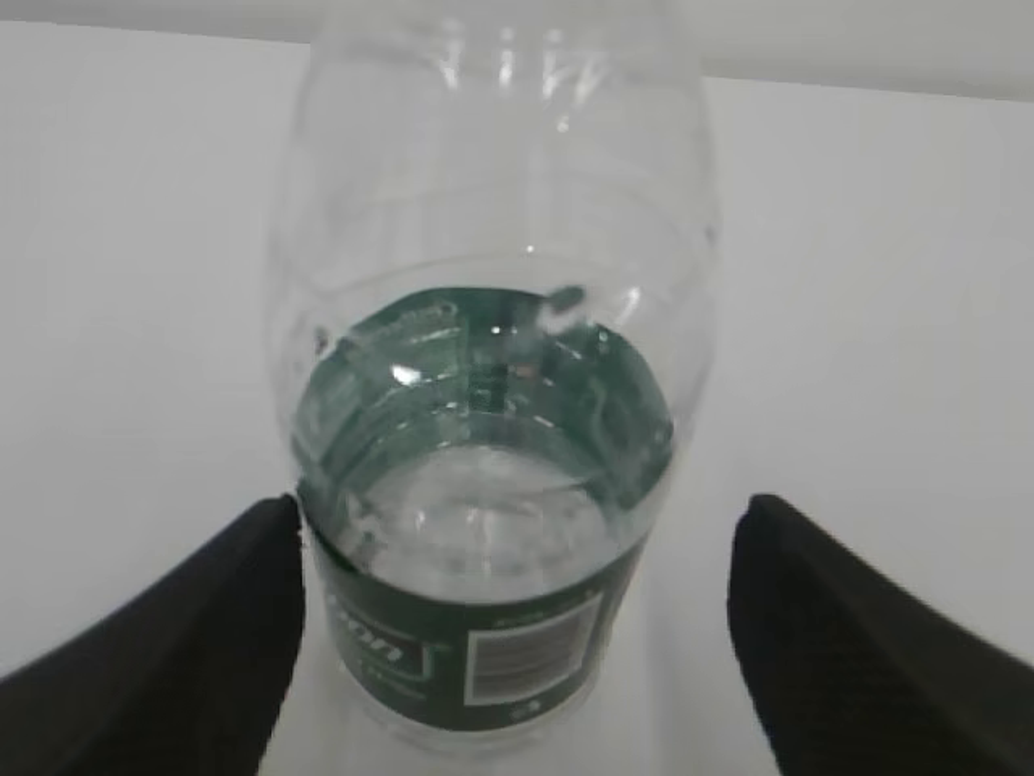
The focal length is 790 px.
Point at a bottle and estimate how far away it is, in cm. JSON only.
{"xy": [472, 265], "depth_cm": 27.2}
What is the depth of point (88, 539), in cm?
19.6
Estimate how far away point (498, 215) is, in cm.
29.2
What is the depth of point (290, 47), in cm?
36.6
